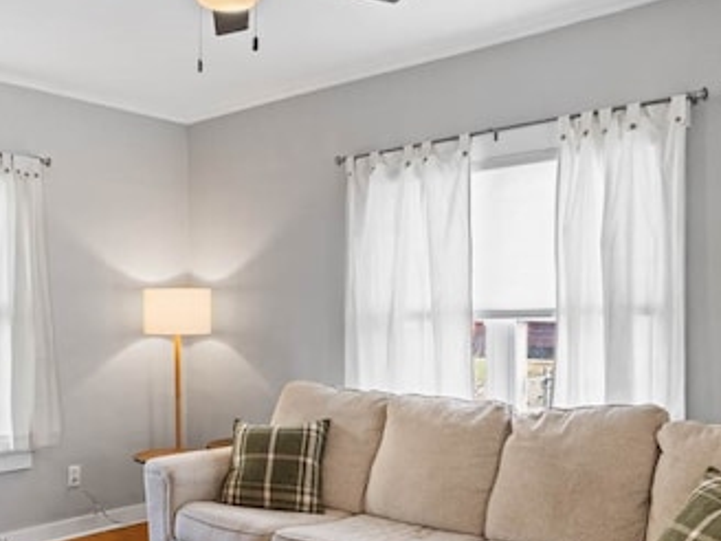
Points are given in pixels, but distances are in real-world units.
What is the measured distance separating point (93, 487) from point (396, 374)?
6.82 feet

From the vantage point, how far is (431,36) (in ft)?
12.8

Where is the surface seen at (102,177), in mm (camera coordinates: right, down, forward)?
(-1605, -574, 4783)

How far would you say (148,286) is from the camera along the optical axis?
4.98 metres

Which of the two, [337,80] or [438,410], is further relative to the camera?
[337,80]

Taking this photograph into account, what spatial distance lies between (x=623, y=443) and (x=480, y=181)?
1.57 m

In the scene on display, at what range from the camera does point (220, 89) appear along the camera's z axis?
184 inches

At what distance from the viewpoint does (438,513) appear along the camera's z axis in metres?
3.08

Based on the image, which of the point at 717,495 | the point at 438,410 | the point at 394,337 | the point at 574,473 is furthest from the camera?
the point at 394,337

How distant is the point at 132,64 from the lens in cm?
420

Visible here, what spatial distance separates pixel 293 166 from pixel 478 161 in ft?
4.05

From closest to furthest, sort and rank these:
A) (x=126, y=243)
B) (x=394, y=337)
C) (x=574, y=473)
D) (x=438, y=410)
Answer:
(x=574, y=473) < (x=438, y=410) < (x=394, y=337) < (x=126, y=243)

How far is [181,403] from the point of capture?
4.81 metres

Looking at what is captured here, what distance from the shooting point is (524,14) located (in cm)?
367

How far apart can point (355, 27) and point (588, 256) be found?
1.50m

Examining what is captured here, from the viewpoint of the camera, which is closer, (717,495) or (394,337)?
(717,495)

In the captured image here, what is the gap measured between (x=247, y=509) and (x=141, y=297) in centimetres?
207

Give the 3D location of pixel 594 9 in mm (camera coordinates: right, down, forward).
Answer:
(1002, -1117, 3588)

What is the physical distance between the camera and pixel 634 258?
11.0 ft

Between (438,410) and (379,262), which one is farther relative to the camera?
(379,262)

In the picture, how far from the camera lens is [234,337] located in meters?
4.90

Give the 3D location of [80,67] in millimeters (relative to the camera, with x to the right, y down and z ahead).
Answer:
(-1521, -1092, 4214)

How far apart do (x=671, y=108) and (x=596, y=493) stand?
1.59 m
